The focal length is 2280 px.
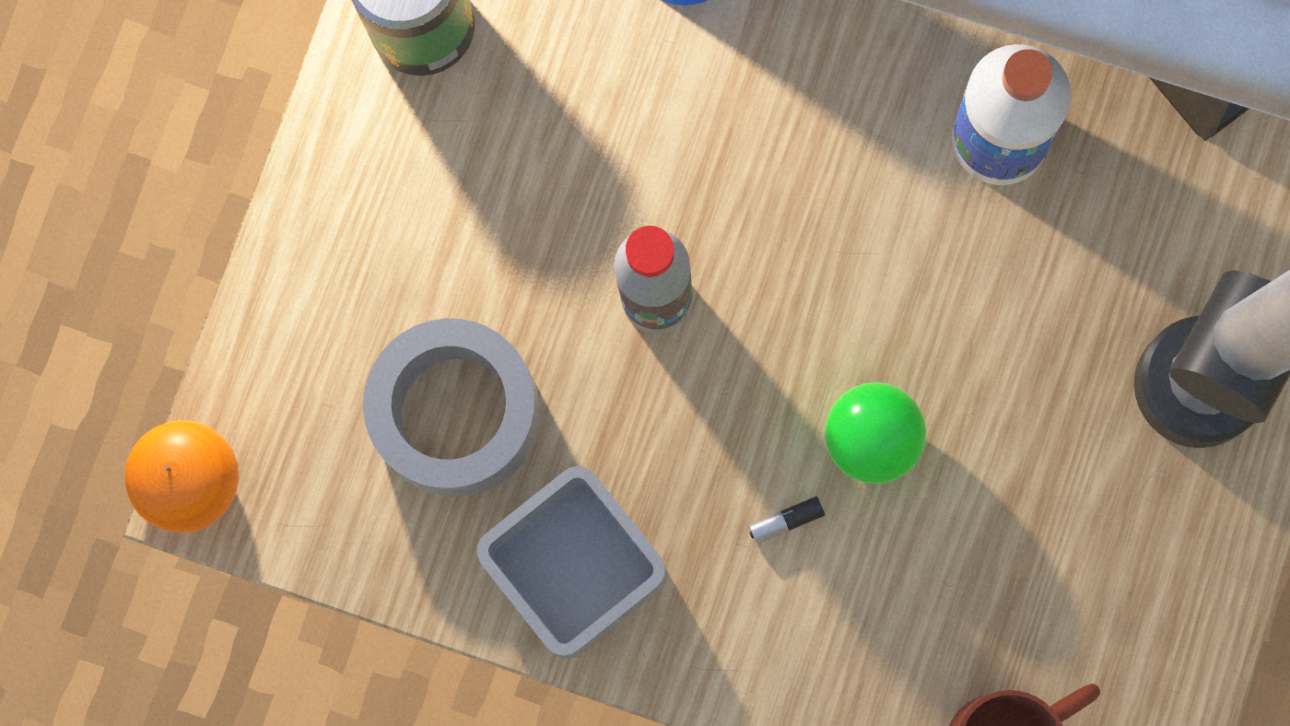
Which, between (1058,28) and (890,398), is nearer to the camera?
(1058,28)

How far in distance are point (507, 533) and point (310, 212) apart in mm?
270

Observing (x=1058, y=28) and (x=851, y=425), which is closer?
(x=1058, y=28)

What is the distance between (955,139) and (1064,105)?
108 millimetres

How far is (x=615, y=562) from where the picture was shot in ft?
5.001

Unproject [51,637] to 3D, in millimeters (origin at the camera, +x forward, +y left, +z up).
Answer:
(2228, 581, -268)

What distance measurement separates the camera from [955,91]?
1577 mm

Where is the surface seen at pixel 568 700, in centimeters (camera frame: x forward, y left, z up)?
(219.9, 7.4, -32.6)

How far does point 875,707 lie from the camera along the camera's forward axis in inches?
59.22

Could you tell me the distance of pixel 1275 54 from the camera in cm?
91.2

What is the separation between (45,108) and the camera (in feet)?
7.626

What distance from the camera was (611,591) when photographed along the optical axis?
1.521 meters

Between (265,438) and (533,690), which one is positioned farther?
(533,690)

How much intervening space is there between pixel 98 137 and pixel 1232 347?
4.430 feet

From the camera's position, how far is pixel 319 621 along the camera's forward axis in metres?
2.221

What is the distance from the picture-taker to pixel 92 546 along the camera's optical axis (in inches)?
88.29

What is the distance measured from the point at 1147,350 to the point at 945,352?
0.439 feet
